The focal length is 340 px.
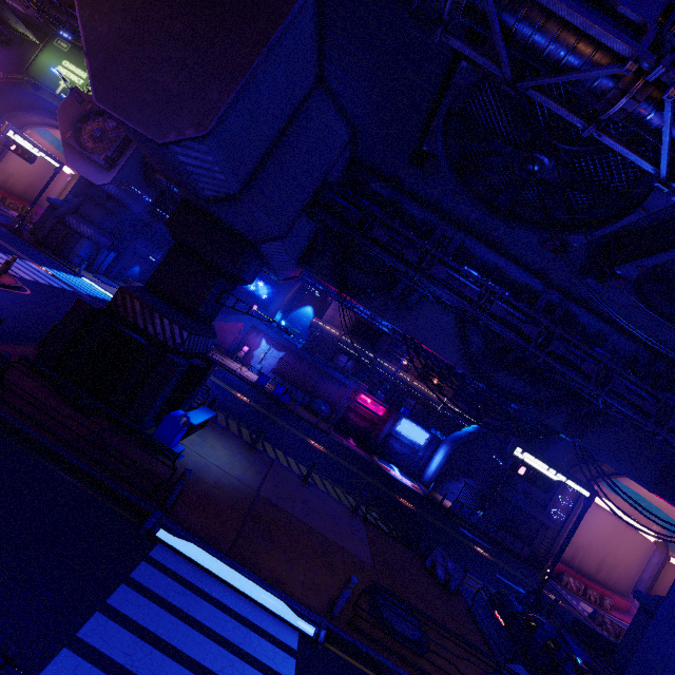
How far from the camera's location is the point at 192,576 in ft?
24.2

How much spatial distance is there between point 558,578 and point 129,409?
36.9m

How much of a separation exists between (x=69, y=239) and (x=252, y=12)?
31.7 meters

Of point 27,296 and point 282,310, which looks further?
point 282,310

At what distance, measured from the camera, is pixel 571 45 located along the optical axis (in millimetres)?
4078

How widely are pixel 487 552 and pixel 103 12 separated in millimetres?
32869

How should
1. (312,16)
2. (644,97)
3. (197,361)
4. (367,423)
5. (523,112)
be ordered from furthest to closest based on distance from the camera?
(367,423)
(197,361)
(312,16)
(523,112)
(644,97)

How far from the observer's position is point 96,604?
18.7 feet

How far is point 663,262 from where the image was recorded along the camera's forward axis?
26.4ft

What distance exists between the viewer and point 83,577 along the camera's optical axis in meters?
6.00

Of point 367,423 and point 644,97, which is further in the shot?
point 367,423

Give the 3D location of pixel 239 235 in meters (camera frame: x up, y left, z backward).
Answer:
(3.58, 3.43, -11.88)

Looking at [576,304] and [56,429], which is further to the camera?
[576,304]

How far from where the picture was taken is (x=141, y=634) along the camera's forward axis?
570cm

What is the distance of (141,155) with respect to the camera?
2994cm

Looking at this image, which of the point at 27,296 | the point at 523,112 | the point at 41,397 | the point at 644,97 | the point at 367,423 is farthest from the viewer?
the point at 367,423

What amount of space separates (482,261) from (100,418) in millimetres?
15133

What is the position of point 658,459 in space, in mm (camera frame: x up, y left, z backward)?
(-5673, -14957, -15719)

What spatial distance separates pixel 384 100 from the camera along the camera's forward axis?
32.7 ft

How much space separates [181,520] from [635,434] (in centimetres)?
1925

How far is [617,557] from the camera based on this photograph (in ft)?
107

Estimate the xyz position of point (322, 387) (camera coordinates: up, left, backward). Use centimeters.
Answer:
(-526, 161, -3547)

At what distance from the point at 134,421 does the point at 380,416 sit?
27.2 meters
